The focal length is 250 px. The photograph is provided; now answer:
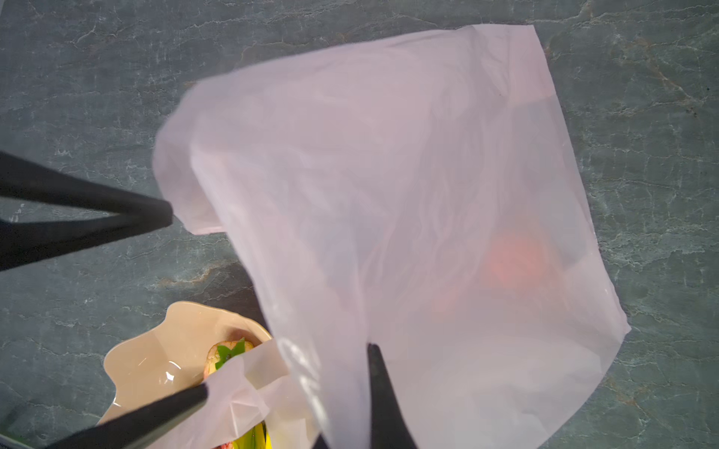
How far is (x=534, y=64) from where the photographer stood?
29.6cm

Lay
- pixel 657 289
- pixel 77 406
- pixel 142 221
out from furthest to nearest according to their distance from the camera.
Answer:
pixel 77 406, pixel 657 289, pixel 142 221

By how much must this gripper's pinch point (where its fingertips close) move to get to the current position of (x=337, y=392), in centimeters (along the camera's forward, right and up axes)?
(-2.6, -0.7, 0.6)

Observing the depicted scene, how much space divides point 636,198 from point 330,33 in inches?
15.92

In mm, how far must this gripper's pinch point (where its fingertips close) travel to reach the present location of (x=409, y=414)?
230

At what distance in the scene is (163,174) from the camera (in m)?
0.350

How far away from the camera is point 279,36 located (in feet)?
1.144

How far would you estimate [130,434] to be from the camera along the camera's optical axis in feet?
0.269

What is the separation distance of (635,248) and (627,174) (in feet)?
0.244

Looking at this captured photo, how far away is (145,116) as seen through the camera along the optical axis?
370mm

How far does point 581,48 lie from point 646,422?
0.381 metres

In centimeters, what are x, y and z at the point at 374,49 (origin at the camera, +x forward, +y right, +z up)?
(32.3, 1.8, 20.4)

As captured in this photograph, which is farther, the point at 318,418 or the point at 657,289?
the point at 657,289

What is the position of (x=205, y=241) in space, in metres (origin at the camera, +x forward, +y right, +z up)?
(0.339, -0.209, -0.028)

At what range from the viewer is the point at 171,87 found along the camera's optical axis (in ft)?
1.205

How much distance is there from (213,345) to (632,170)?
1.634 ft

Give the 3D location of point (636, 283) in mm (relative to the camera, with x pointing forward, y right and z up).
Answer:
(265, 290, -63)

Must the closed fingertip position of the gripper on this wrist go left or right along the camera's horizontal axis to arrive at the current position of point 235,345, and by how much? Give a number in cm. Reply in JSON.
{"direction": "left", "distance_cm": 13.0}

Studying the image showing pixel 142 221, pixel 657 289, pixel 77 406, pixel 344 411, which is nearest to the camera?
pixel 344 411

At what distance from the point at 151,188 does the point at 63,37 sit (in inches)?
11.74

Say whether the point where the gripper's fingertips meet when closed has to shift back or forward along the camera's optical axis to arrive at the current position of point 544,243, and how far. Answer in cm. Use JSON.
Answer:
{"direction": "forward", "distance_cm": 18.1}

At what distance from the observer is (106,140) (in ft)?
1.234

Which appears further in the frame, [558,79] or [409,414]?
[558,79]

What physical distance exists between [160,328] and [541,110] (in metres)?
0.489

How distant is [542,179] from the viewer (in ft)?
0.925

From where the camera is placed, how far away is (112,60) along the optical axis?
0.387 m

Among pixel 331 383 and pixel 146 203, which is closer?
pixel 331 383
